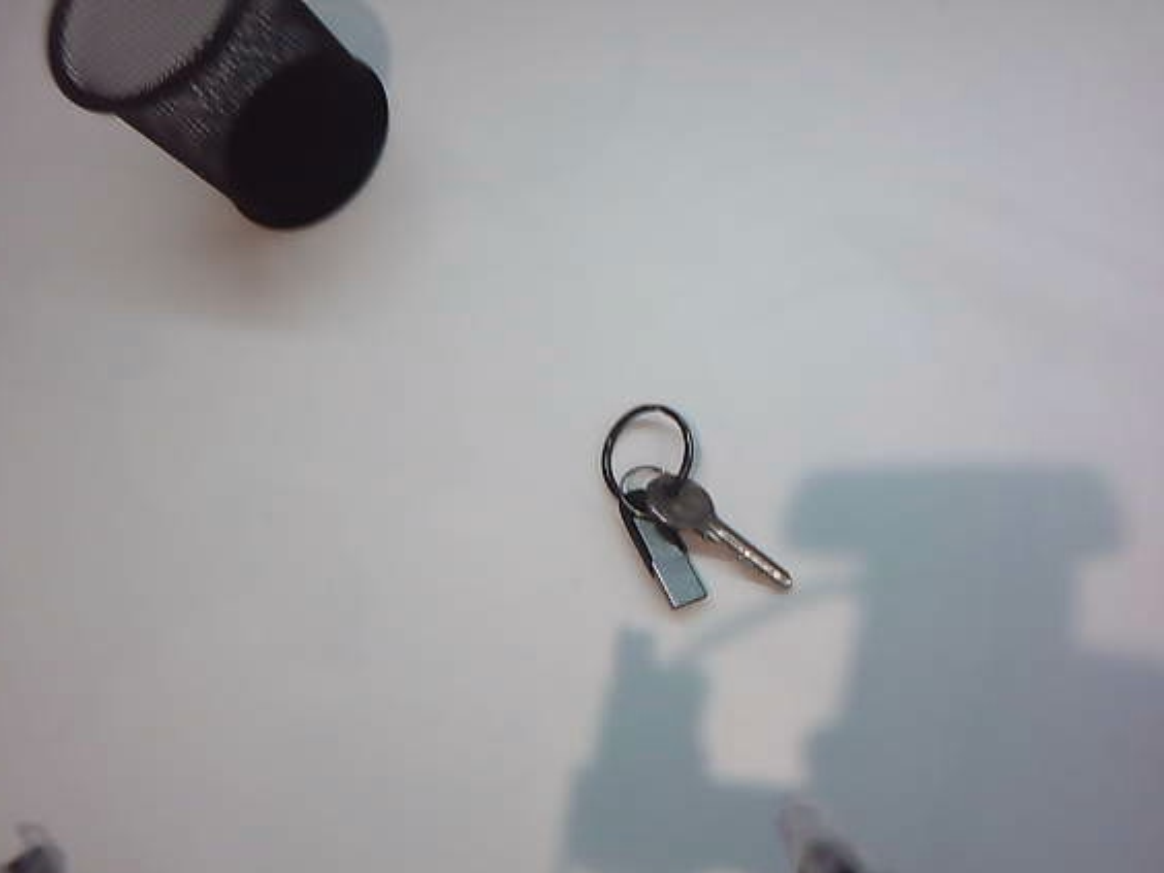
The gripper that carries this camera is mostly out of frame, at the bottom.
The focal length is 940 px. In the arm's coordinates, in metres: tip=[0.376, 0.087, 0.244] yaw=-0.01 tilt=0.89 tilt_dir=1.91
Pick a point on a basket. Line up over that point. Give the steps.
Basket: at (225, 93)
Spot straight below the gripper: (766, 793)
Offset right in the picture: about -0.163 m
Offset up in the picture: about 0.232 m
Picture right, in the arm's axes = (cos(yaw), sin(yaw)) = (cos(-0.01), sin(-0.01)) = (1.000, -0.010)
Picture up, in the arm's axes = (-sin(yaw), cos(yaw)) = (0.010, 1.000)
Move = offset right * picture right + offset up * picture up = -0.163 * (1.000, -0.010) + 0.232 * (0.010, 1.000) = (-0.161, 0.234) m
Target = tip + move = (0.376, 0.087) + (-0.161, 0.234) = (0.215, 0.321) m
Length of the move = sqrt((-0.161)^2 + 0.234^2) = 0.284 m
Lined up before moving (within 0.02 m)? 0.284 >= 0.02, so no
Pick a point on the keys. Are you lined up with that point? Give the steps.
Keys: at (669, 506)
Spot straight below the gripper: (766, 793)
Offset right in the picture: about -0.025 m
Offset up in the picture: about 0.089 m
Picture right, in the arm's axes = (cos(yaw), sin(yaw)) = (cos(-0.01), sin(-0.01)) = (1.000, -0.010)
Picture up, in the arm's axes = (-sin(yaw), cos(yaw)) = (0.010, 1.000)
Move = offset right * picture right + offset up * picture up = -0.025 * (1.000, -0.010) + 0.089 * (0.010, 1.000) = (-0.024, 0.089) m
Target = tip + move = (0.376, 0.087) + (-0.024, 0.089) = (0.352, 0.176) m
Length of the move = sqrt((-0.024)^2 + 0.089^2) = 0.092 m
Lined up (within 0.02 m)? 0.092 >= 0.02, so no
